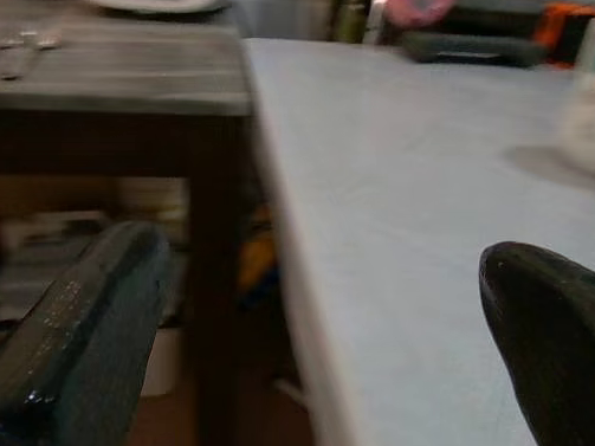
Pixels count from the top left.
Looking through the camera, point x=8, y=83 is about 43 cm away.
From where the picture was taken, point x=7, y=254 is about 94 cm away.
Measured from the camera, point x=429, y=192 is 31 cm away.
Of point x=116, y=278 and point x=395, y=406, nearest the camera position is point x=116, y=278.
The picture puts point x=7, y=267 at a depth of 89 cm.
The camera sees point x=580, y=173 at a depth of 36 cm.
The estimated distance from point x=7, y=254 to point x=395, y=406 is 98 cm.
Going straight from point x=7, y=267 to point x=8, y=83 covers 58 cm.
